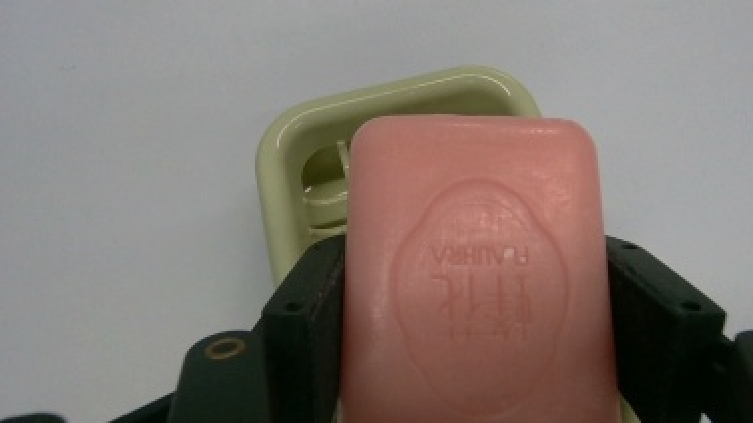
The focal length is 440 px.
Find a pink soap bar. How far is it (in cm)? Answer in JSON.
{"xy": [480, 393], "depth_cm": 7.5}
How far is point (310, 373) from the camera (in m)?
0.07
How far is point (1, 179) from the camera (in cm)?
15.3
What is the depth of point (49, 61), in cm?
16.8
